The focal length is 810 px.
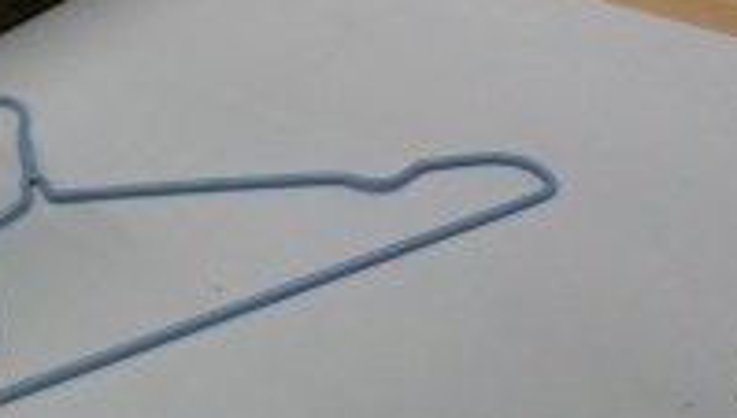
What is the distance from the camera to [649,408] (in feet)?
0.848

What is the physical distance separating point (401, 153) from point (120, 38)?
18.9 centimetres

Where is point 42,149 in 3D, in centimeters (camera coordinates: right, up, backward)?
(-15.5, 2.8, -37.0)

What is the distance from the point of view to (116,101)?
0.396m

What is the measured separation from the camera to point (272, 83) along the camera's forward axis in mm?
403

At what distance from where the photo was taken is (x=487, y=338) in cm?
28.0

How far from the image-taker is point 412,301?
0.962 feet

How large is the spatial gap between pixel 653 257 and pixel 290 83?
0.191 metres

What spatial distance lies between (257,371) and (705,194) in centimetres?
19.0

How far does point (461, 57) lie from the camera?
412 mm

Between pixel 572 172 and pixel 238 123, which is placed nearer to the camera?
pixel 572 172

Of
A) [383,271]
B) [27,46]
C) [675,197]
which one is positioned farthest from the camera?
[27,46]

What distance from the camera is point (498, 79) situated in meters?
0.395

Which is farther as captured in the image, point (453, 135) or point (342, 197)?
point (453, 135)

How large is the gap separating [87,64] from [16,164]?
84mm

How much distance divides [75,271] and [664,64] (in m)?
0.287

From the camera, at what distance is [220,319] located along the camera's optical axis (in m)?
0.290

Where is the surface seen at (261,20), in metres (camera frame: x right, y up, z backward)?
(-0.061, 0.107, -0.450)

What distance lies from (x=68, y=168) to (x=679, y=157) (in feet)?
0.873

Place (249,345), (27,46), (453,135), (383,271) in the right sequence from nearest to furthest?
(249,345) < (383,271) < (453,135) < (27,46)

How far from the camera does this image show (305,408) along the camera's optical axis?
26.1cm

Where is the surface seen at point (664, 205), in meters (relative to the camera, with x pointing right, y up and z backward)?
(0.115, 0.002, -0.325)
